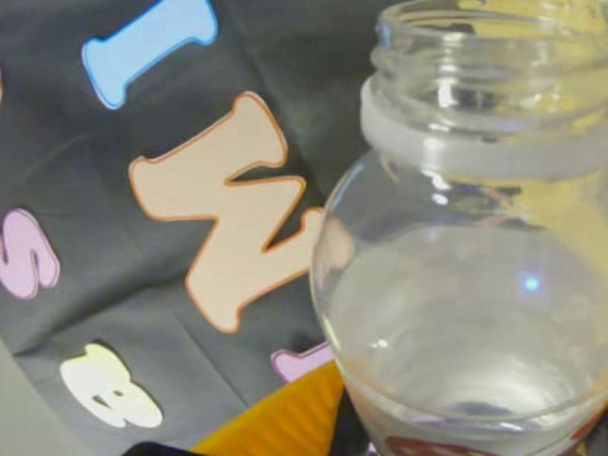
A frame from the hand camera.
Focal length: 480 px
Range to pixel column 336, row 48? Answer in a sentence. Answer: The camera is separated from pixel column 336, row 48 by 0.717m.
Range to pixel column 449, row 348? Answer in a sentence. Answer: The camera is separated from pixel column 449, row 348 by 0.074m.
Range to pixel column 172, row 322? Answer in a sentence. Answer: The camera is separated from pixel column 172, row 322 by 0.872m.
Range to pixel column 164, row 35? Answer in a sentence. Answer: The camera is separated from pixel column 164, row 35 by 0.788m.
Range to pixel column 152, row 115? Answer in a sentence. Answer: The camera is separated from pixel column 152, row 115 by 0.815m.
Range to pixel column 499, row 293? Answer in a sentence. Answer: The camera is separated from pixel column 499, row 293 by 0.069m.
